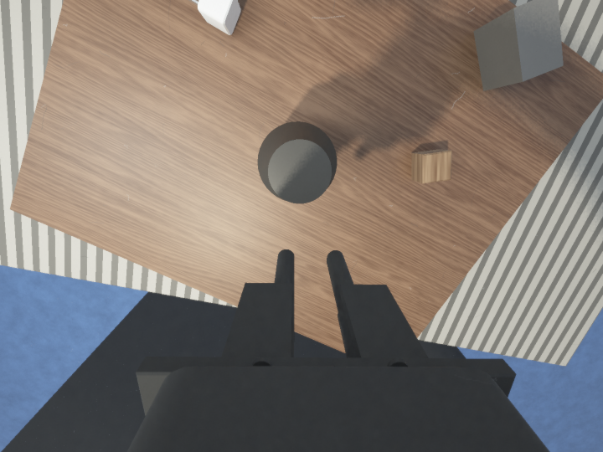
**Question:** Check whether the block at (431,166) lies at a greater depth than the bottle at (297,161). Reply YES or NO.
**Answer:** YES

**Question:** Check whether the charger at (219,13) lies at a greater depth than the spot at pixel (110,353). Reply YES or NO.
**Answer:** NO

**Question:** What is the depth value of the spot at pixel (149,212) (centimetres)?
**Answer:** 29.0

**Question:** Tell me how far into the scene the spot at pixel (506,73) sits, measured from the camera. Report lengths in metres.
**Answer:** 0.235

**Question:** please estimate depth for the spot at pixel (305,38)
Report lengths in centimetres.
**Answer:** 24.9

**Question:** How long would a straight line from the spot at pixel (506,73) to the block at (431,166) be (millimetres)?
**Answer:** 91

